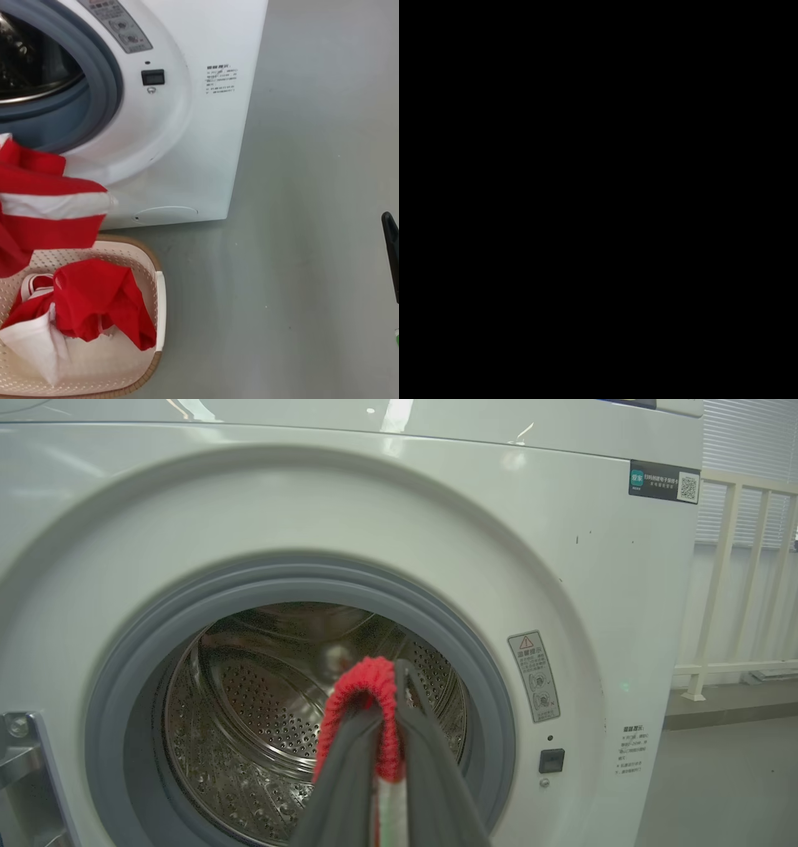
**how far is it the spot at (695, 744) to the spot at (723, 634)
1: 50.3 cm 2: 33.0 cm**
1

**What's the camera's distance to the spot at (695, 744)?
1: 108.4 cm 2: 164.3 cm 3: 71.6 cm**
1

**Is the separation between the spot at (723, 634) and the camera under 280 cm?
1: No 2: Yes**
2

